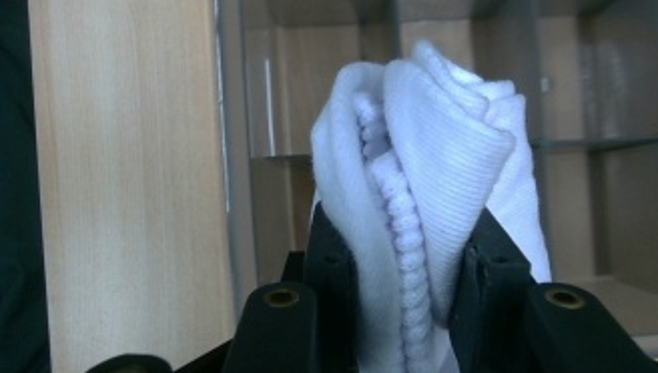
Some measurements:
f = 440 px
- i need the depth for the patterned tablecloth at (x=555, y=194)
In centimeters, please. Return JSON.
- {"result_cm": null}
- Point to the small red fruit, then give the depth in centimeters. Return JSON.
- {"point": null, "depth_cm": null}
- Where in the image can you see a bunched white ribbed cloth? Return JSON.
- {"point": [436, 149]}
